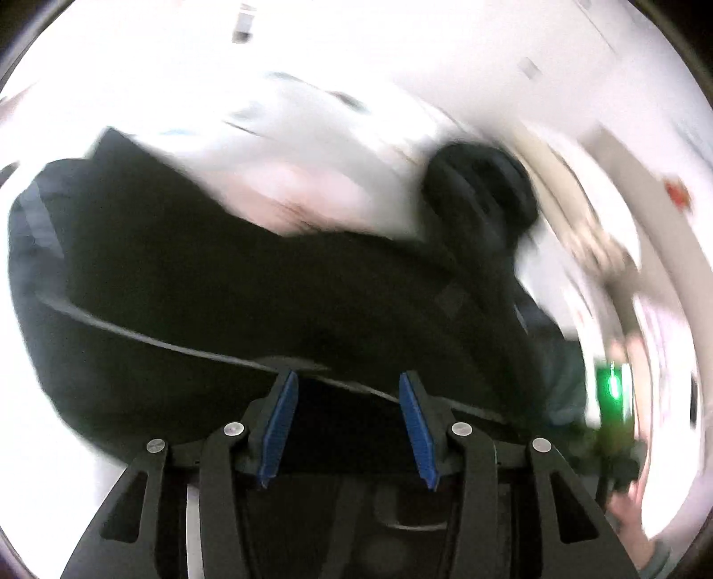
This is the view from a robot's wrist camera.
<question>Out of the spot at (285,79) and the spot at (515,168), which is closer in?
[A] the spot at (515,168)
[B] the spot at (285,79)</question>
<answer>A</answer>
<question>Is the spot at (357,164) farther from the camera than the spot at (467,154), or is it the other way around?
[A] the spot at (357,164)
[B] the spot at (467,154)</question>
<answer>A</answer>
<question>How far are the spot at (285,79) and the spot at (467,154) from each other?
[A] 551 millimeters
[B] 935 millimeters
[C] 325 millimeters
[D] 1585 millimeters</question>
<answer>A</answer>
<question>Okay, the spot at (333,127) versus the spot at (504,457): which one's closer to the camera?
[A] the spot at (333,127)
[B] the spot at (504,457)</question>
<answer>B</answer>
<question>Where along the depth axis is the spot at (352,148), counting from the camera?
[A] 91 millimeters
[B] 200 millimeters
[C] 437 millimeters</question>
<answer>C</answer>
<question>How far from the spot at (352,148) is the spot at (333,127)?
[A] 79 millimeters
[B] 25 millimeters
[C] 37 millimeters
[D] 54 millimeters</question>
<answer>A</answer>
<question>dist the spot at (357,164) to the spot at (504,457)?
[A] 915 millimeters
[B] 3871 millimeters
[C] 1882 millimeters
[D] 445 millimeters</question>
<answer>D</answer>
